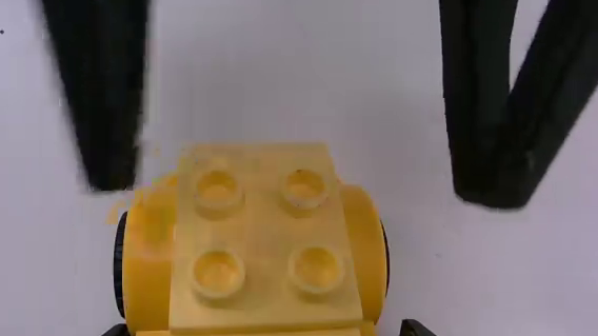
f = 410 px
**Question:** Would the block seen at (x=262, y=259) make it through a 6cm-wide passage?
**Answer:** Yep.

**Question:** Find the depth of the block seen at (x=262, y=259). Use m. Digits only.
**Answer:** 0.072

